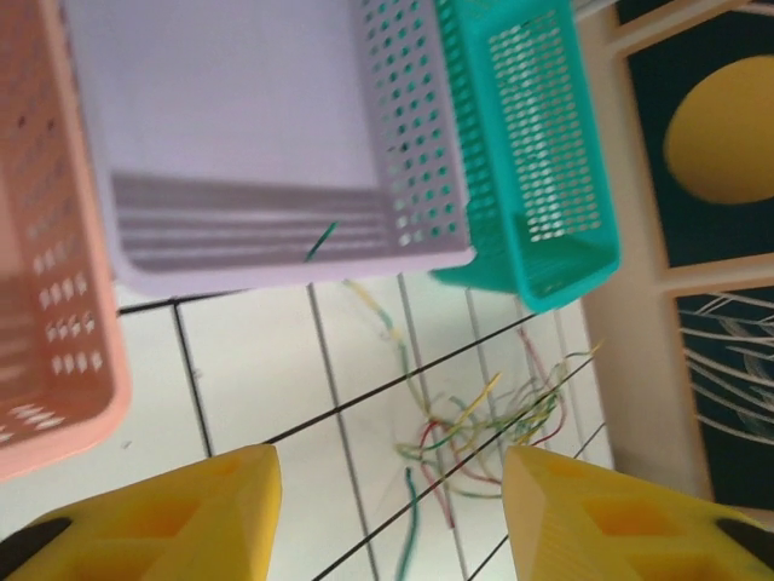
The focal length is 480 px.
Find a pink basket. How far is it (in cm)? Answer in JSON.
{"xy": [63, 362], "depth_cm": 20.3}
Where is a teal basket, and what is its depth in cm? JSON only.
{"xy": [544, 233], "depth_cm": 57.6}
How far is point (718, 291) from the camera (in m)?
0.647
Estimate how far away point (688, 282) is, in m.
0.668
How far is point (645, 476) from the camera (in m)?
0.746
